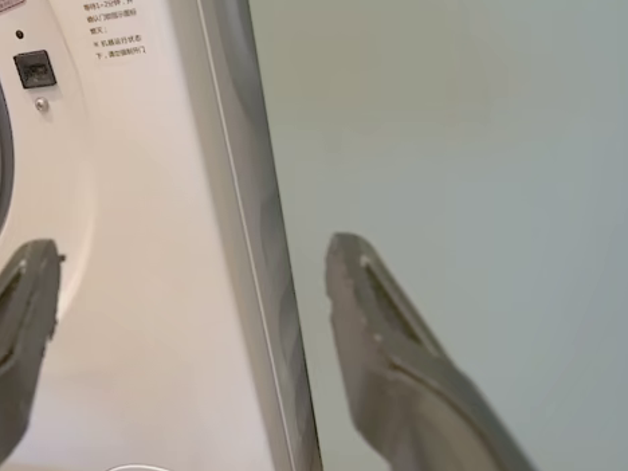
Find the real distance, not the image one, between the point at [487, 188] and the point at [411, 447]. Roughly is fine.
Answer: approx 325 millimeters
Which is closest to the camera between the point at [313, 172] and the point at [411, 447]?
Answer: The point at [411, 447] sits closer.
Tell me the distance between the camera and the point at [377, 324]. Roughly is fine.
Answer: The depth is 86 millimeters.
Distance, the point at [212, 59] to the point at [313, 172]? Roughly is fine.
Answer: About 88 millimeters apart.
